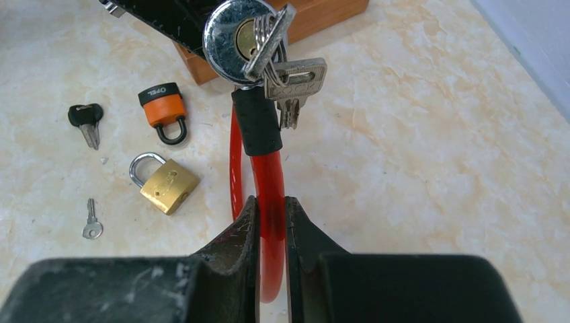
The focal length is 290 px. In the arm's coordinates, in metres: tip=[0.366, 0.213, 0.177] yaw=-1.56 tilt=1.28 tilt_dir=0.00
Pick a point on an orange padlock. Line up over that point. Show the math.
Orange padlock: pixel (165, 107)
Spot straight below the gripper: (277, 203)
Error right in the image ≈ -0.125 m
Error up in the image ≈ 0.149 m
Image right, in the arm's axes = (cos(yaw), sin(yaw)) = (cos(-1.56), sin(-1.56)) = (0.011, -1.000)
Image up, in the arm's axes = (-sin(yaw), cos(yaw)) = (1.000, 0.011)
Move = error right × image right + error up × image up = -0.125 × (0.011, -1.000) + 0.149 × (1.000, 0.011) = (0.148, 0.127) m
Goal = tip + move = (0.366, 0.213) + (0.148, 0.127) = (0.514, 0.340) m
Distance to move = √(0.148² + 0.127²) = 0.195 m
Lined up to begin with (within 0.02 m)? 0.195 ≥ 0.02, so no
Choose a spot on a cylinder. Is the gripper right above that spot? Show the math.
Cylinder: pixel (246, 38)
Spot straight below the gripper: (277, 203)
Error right in the image ≈ -0.013 m
Error up in the image ≈ 0.037 m
Image right, in the arm's axes = (cos(yaw), sin(yaw)) = (cos(-1.56), sin(-1.56)) = (0.011, -1.000)
Image up, in the arm's axes = (-sin(yaw), cos(yaw)) = (1.000, 0.011)
Move = error right × image right + error up × image up = -0.013 × (0.011, -1.000) + 0.037 × (1.000, 0.011) = (0.037, 0.013) m
Goal = tip + move = (0.366, 0.213) + (0.037, 0.013) = (0.403, 0.226) m
Distance to move = √(0.037² + 0.013²) = 0.039 m
Lined up (within 0.02 m)? 0.039 ≥ 0.02, so no
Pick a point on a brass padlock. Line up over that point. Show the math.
Brass padlock: pixel (168, 185)
Spot straight below the gripper: (277, 203)
Error right in the image ≈ -0.109 m
Error up in the image ≈ 0.058 m
Image right, in the arm's axes = (cos(yaw), sin(yaw)) = (cos(-1.56), sin(-1.56)) = (0.011, -1.000)
Image up, in the arm's axes = (-sin(yaw), cos(yaw)) = (1.000, 0.011)
Move = error right × image right + error up × image up = -0.109 × (0.011, -1.000) + 0.058 × (1.000, 0.011) = (0.057, 0.110) m
Goal = tip + move = (0.366, 0.213) + (0.057, 0.110) = (0.423, 0.323) m
Distance to move = √(0.057² + 0.110²) = 0.124 m
Lined up to begin with (within 0.02 m)? 0.124 ≥ 0.02, so no
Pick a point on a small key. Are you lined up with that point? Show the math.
Small key: pixel (92, 226)
Spot straight below the gripper: (277, 203)
Error right in the image ≈ -0.189 m
Error up in the image ≈ 0.020 m (measured in the arm's xy plane; from this camera angle, the point appears below the landing spot)
Image right, in the arm's axes = (cos(yaw), sin(yaw)) = (cos(-1.56), sin(-1.56)) = (0.011, -1.000)
Image up, in the arm's axes = (-sin(yaw), cos(yaw)) = (1.000, 0.011)
Move = error right × image right + error up × image up = -0.189 × (0.011, -1.000) + 0.020 × (1.000, 0.011) = (0.018, 0.189) m
Goal = tip + move = (0.366, 0.213) + (0.018, 0.189) = (0.384, 0.402) m
Distance to move = √(0.018² + 0.189²) = 0.190 m
Lined up (within 0.02 m)? 0.190 ≥ 0.02, so no
